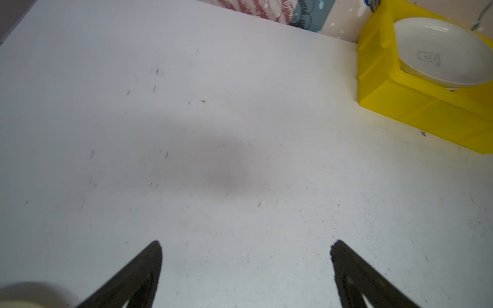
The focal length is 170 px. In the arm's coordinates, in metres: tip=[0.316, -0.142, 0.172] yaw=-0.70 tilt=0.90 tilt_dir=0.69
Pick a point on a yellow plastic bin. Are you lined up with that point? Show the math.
Yellow plastic bin: pixel (400, 107)
Going straight down, the gripper lands at: (218, 239)
Gap right in the image ≈ 0.354 m
Gap up in the image ≈ 0.224 m
Image right, in the arm's axes = (cos(yaw), sin(yaw)) = (cos(-0.70), sin(-0.70)) = (0.765, -0.644)
Image up, in the arm's axes = (-sin(yaw), cos(yaw)) = (0.644, 0.765)
Move = gap right × image right + gap up × image up = 0.354 × (0.765, -0.644) + 0.224 × (0.644, 0.765) = (0.415, -0.057) m
New position = tip + move = (0.316, -0.142) + (0.415, -0.057) = (0.731, -0.199) m
Distance to move = √(0.415² + (-0.057)²) = 0.419 m
Lined up (within 0.02 m)? 0.419 ≥ 0.02, so no
